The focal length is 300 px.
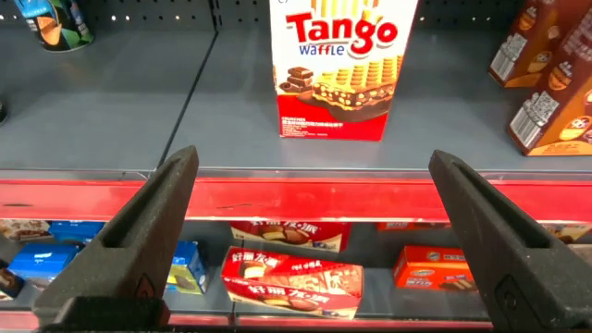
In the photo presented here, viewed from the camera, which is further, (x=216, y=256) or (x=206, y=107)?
(x=216, y=256)

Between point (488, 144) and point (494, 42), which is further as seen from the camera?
point (494, 42)

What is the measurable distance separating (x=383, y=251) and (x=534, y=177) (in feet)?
1.408

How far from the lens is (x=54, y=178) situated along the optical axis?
0.266 meters

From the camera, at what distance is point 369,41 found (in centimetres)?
21.4

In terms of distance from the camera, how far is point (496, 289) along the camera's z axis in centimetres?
8.2

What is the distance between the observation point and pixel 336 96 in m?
0.249

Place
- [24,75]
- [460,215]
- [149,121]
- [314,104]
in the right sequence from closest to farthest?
[460,215] → [314,104] → [149,121] → [24,75]

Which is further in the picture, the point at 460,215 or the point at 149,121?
the point at 149,121

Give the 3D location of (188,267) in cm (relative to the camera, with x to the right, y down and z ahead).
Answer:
(-17.8, 16.9, 50.7)

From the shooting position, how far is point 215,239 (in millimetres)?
653

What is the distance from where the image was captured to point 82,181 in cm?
26.1

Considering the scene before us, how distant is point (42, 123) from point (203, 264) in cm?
35.4

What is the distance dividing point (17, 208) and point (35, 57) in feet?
0.813

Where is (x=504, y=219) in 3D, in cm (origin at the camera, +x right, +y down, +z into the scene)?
(6.1, 1.5, 8.7)

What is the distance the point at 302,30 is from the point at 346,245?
503 millimetres

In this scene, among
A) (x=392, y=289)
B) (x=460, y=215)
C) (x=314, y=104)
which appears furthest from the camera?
(x=392, y=289)

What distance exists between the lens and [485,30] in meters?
0.434

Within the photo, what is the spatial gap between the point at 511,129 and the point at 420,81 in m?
0.110

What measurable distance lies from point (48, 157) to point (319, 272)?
0.396 m

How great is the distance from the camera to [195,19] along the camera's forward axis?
45.4 cm

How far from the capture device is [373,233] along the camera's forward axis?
0.664 metres

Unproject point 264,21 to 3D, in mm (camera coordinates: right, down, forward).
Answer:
(-46, -222, 457)
